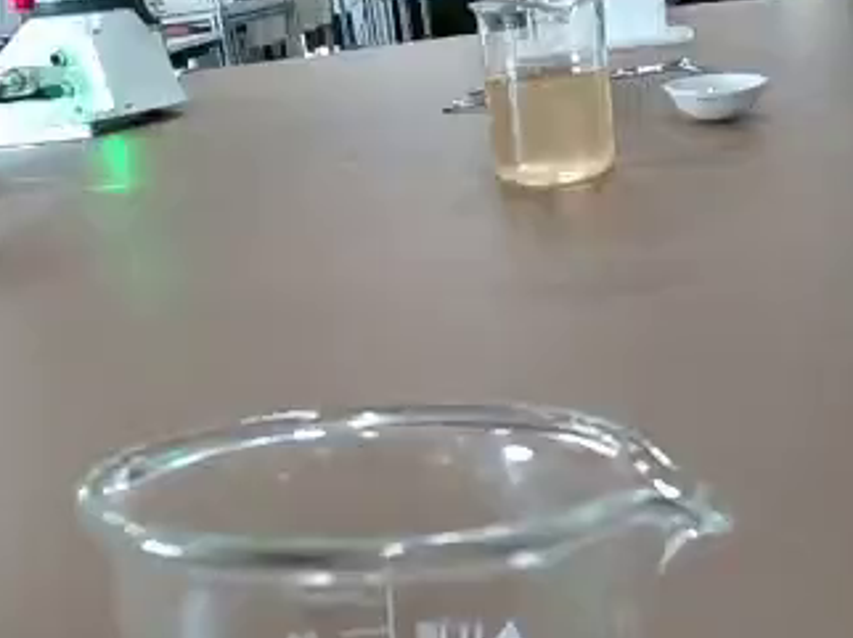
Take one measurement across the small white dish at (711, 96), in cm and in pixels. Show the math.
True size ≈ 5.7 cm
Opposite edges: (671, 96), (758, 96)
Apparent size = 758 - 671 = 87 px
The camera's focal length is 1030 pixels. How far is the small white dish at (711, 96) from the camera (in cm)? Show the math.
Distance = focal length * true size / apparent size = 1030 * 5.7 / 87 = 67.5 cm
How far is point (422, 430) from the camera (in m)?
0.140
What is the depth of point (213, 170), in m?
0.754
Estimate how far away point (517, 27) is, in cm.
55.1
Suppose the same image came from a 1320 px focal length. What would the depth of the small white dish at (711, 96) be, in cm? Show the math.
Distance = focal length * true size / apparent size = 1320 * 5.7 / 87 = 86.5 cm
